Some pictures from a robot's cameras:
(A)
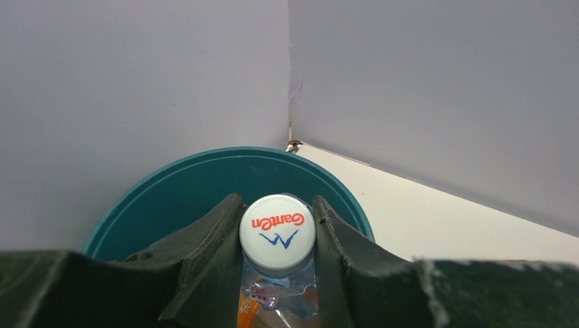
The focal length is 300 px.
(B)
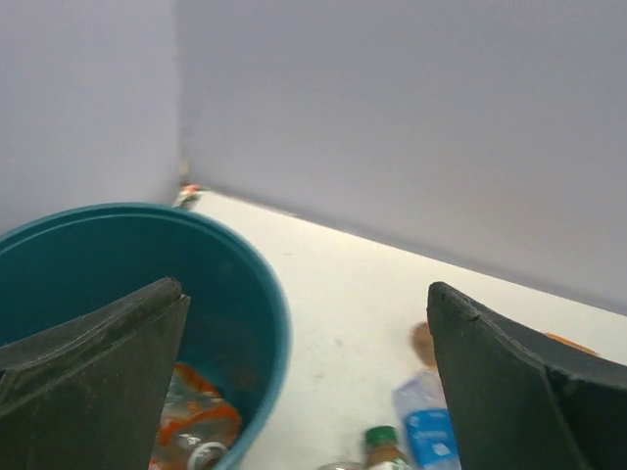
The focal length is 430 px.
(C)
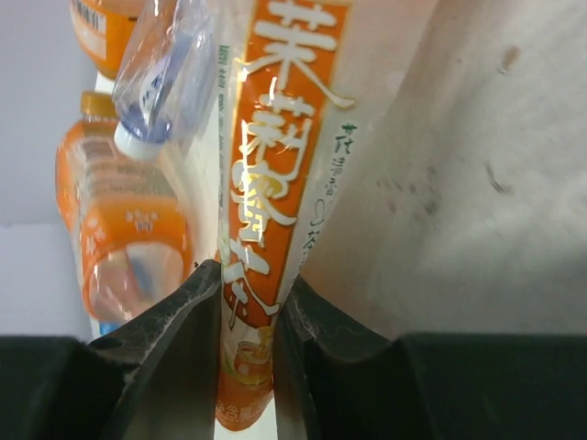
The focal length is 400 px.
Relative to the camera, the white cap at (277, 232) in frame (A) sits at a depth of 11.3 cm.
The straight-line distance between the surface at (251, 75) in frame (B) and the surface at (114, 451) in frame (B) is 58.2 cm.
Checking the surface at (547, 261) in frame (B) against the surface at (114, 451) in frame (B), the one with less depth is the surface at (114, 451) in frame (B).
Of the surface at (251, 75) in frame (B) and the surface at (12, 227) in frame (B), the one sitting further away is the surface at (251, 75) in frame (B).
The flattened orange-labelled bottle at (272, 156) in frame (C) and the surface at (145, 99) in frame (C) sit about 16.7 cm from each other.
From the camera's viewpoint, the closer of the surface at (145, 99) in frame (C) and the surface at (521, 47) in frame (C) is the surface at (521, 47) in frame (C).
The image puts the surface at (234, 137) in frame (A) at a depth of 53.8 cm.
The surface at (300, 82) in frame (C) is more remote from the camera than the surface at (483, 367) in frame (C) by 5.2 cm.
